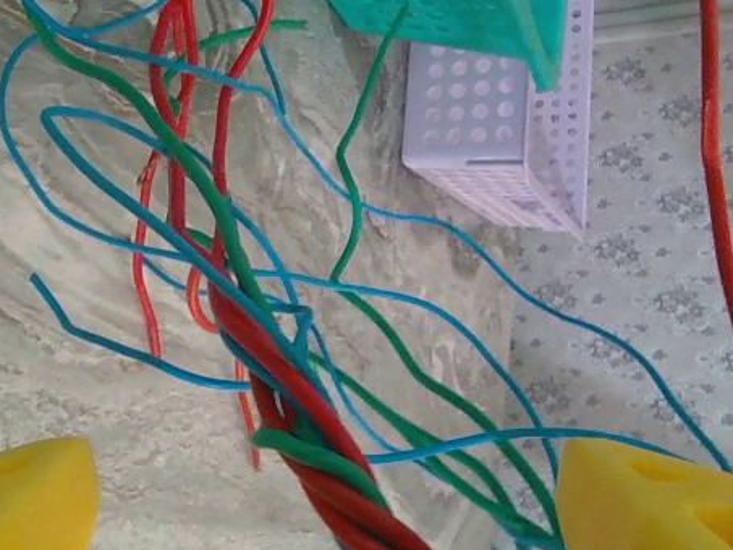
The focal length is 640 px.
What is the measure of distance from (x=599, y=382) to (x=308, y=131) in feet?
1.81

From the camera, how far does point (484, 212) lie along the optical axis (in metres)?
0.54

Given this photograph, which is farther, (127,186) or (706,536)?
(127,186)

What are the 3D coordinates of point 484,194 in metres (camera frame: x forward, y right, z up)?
(0.463, 0.084, 0.058)

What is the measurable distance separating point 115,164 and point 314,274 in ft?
0.45

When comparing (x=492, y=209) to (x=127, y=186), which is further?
(x=492, y=209)

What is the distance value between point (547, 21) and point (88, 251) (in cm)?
23.7

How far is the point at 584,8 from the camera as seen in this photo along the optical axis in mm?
603

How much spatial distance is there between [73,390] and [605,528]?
0.528 ft

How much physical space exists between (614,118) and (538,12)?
0.54m

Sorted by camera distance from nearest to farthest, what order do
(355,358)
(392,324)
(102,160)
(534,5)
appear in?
1. (102,160)
2. (534,5)
3. (355,358)
4. (392,324)

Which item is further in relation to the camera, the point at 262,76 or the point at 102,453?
the point at 262,76

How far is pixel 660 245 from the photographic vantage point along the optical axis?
29.27 inches

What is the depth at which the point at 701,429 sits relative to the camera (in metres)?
0.69

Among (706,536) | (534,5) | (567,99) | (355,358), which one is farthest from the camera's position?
(567,99)

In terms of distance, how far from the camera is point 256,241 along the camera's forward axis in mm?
273

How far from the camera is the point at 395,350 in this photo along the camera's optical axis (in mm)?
416

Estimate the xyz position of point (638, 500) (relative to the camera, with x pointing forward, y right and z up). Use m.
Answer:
(0.075, 0.030, -0.025)

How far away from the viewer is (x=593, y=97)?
81.2 centimetres

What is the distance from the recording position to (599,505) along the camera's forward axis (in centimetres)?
8.5

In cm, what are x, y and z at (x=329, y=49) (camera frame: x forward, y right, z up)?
(32.0, -1.9, 11.6)

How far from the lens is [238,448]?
27.0 centimetres

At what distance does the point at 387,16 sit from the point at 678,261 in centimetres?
55.8
